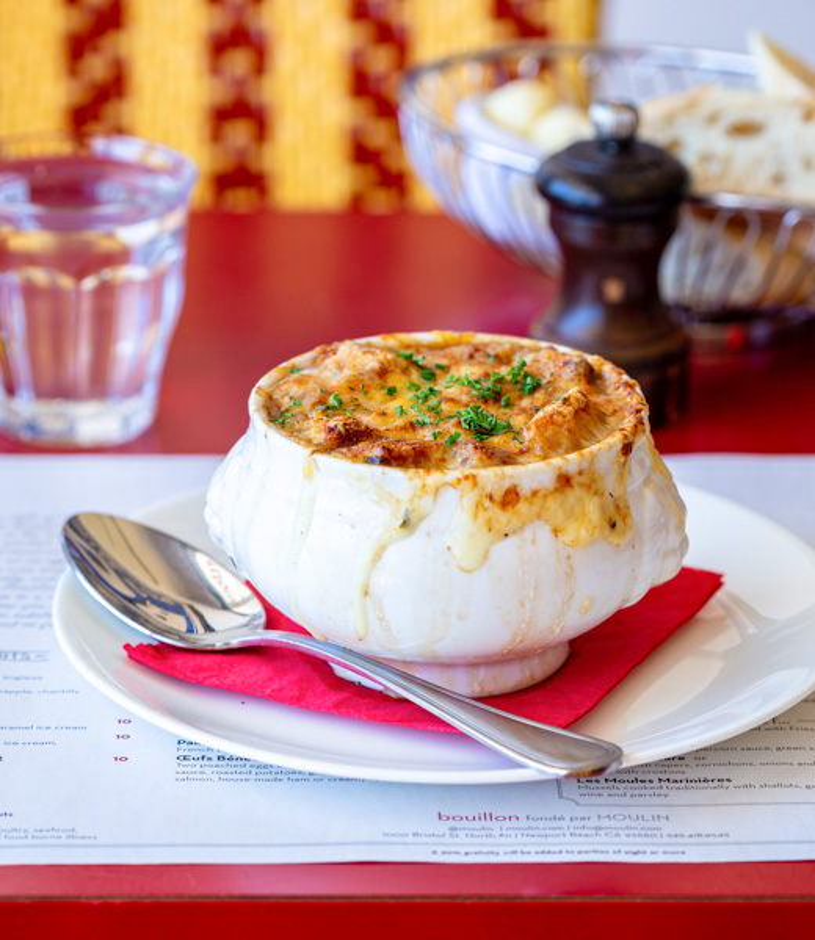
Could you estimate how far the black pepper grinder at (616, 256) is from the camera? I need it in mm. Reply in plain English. Along the camera's viewing axis, the black pepper grinder at (616, 256) is 704 mm out.
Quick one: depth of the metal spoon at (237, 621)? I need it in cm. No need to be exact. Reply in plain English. The metal spoon at (237, 621) sits 53 cm from the camera.
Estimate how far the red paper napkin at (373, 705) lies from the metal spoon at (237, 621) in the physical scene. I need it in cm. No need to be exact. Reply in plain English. Measured point to point, the metal spoon at (237, 621) and the red paper napkin at (373, 705) are 6 cm apart.
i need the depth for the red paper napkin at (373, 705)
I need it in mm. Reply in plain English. The depth of the red paper napkin at (373, 705) is 483 mm.
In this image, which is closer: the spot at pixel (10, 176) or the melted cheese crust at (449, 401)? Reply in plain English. Of the spot at pixel (10, 176) and the melted cheese crust at (449, 401), the shallower in depth is the melted cheese crust at (449, 401).
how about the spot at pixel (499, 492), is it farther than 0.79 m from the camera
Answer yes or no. no
